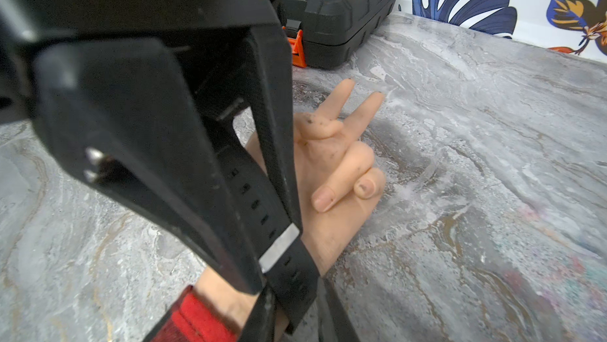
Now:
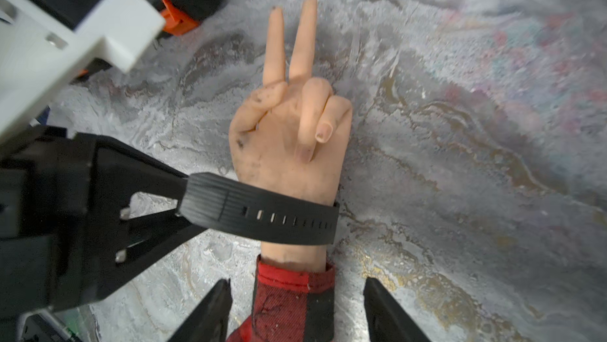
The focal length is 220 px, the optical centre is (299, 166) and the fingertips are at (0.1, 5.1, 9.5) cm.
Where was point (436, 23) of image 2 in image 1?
[513, 207]
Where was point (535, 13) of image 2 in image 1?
out of view
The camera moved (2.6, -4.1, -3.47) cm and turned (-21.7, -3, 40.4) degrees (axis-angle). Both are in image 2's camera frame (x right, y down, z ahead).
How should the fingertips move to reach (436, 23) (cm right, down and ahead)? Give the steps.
Match in image 1: (513, 207)
Lens distortion: small, but non-square pixels can throw off triangulation
Estimated depth ≈ 18.2 cm
Right of the camera ≈ 11.4 cm
Down from the camera ≈ -11.1 cm
Offset = (right, down, depth) - fingertips = (11.4, -11.1, 18.2) - (0.1, 5.1, 9.5) = (11.3, -16.2, 8.7) cm
Between the fingers? no
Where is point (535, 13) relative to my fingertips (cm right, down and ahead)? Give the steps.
Match in image 1: out of view, so can't triangulate
Estimated depth ≈ 15.8 cm
Right of the camera ≈ 17.1 cm
Down from the camera ≈ -10.2 cm
Offset = (right, down, depth) - fingertips = (17.1, -10.2, 15.8) - (0.1, 5.1, 9.5) = (17.0, -15.3, 6.3) cm
Between the fingers? no
